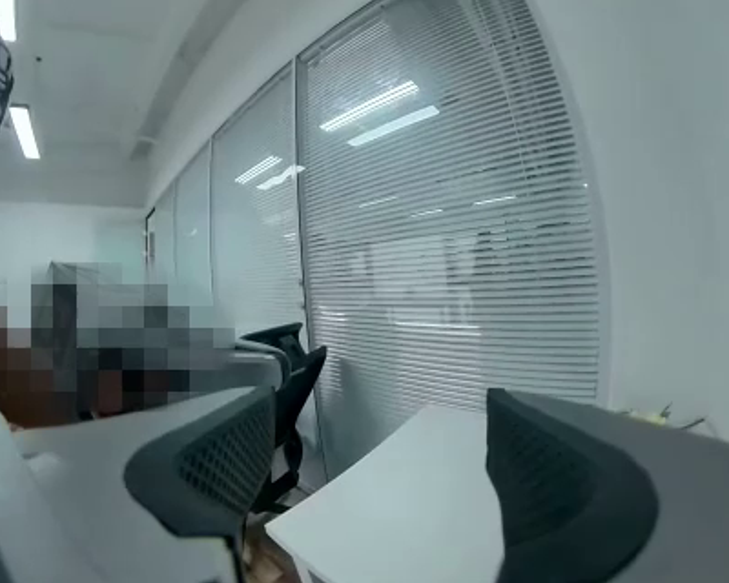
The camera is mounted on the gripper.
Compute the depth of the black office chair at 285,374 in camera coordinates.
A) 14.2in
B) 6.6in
B)
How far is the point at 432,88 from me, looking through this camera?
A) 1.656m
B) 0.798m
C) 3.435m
B)
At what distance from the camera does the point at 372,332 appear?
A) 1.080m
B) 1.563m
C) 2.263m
A)
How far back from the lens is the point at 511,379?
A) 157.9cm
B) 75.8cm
B)
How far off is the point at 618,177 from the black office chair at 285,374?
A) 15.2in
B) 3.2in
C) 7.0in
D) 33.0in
D)
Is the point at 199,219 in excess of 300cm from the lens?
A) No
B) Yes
A)
